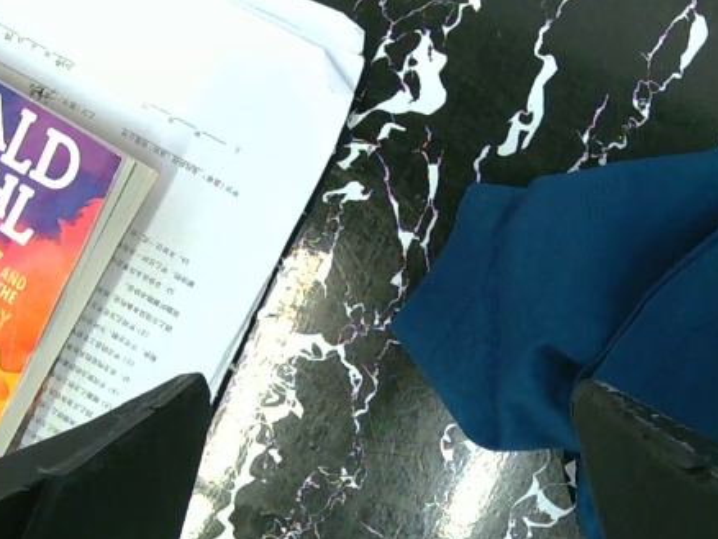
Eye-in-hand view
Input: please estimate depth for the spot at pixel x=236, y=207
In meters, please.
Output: 0.31 meters
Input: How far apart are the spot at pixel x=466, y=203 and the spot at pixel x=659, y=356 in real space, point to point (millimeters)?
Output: 106 millimeters
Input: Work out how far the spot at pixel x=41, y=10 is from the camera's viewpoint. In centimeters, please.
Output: 33 centimeters
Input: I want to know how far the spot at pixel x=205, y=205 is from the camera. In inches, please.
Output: 12 inches
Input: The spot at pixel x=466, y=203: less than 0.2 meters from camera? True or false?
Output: False
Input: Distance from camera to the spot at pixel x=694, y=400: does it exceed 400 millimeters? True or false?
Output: False
